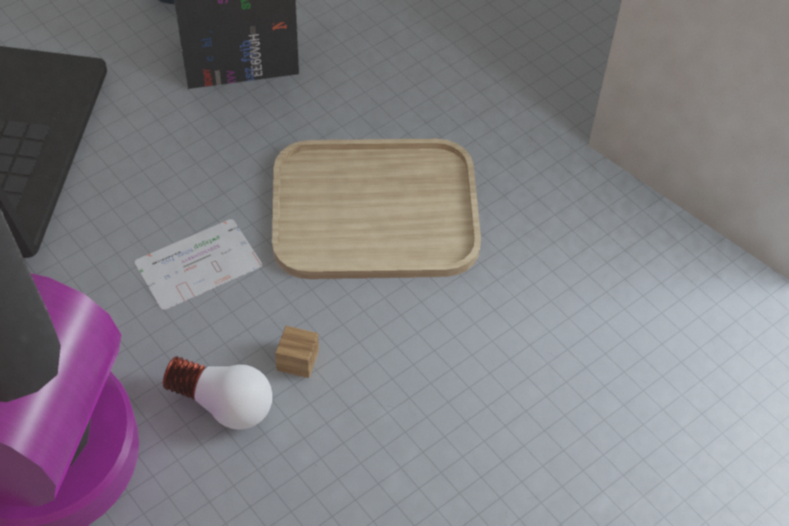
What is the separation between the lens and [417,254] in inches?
38.98

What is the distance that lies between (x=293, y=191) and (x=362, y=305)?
12.3 centimetres

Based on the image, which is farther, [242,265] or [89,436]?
[242,265]

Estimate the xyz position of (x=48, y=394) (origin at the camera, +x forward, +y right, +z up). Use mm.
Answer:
(767, -212, -81)

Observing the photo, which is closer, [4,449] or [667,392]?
[4,449]

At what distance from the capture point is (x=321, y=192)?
1.024 meters

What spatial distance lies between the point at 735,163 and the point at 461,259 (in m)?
0.222

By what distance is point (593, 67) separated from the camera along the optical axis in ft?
3.677

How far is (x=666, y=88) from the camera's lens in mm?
957

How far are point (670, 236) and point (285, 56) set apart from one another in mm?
360

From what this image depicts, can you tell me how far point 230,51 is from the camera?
106.5 cm

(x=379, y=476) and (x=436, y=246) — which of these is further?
(x=436, y=246)

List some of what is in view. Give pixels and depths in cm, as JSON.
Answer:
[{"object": "block", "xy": [297, 352], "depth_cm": 90.8}, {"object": "card", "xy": [197, 264], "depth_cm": 98.1}]

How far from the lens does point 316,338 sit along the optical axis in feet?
3.010

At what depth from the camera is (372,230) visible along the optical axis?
1003 mm

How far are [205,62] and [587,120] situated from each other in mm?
331

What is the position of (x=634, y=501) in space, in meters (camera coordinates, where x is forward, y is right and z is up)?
(0.874, 0.167, -0.166)

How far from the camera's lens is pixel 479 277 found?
3.224ft
